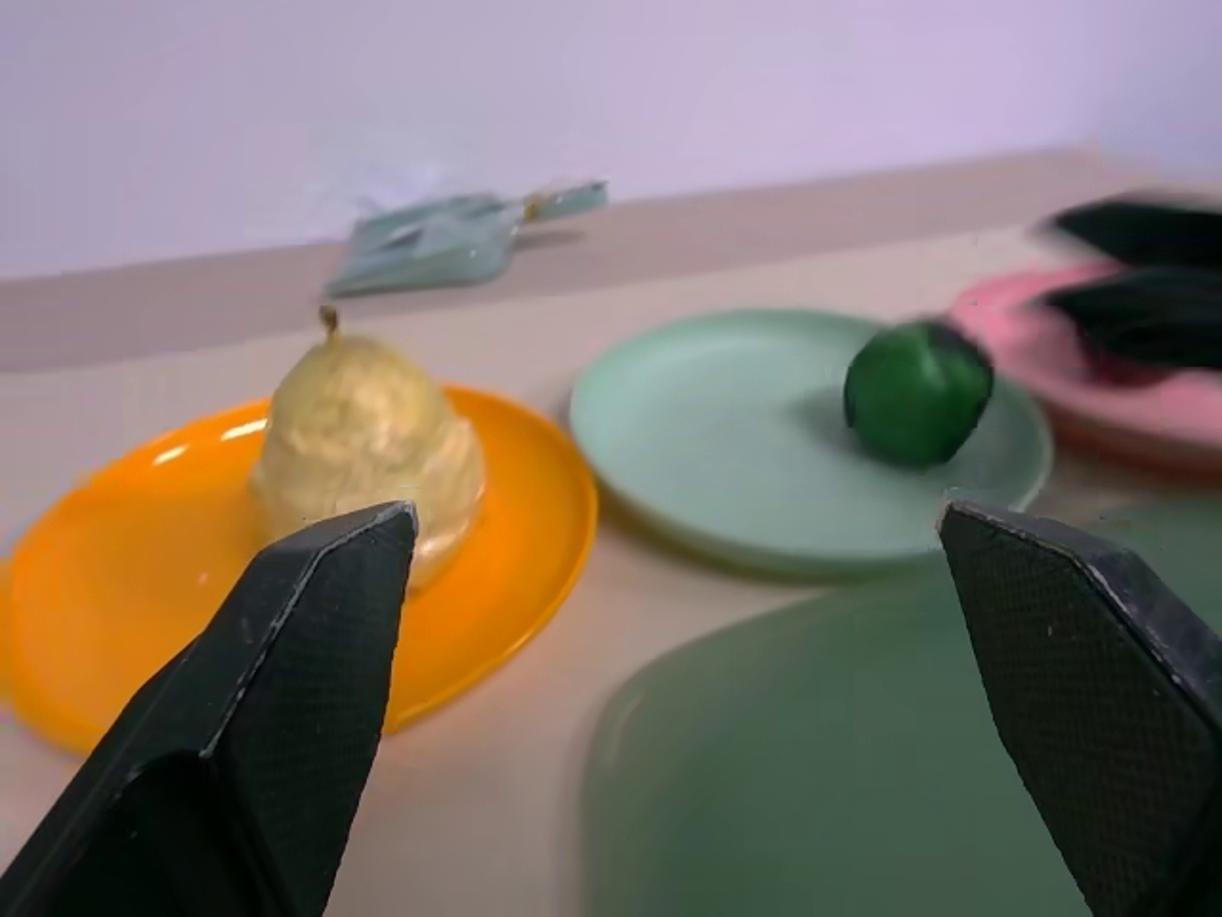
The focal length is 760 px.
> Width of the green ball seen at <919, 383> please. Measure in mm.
54 mm
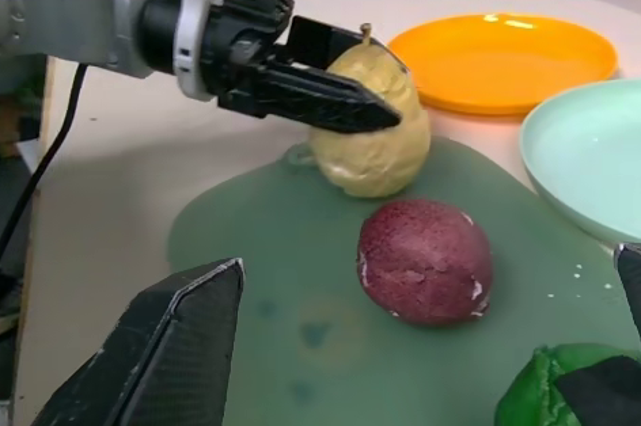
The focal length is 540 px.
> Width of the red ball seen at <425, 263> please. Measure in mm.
58 mm
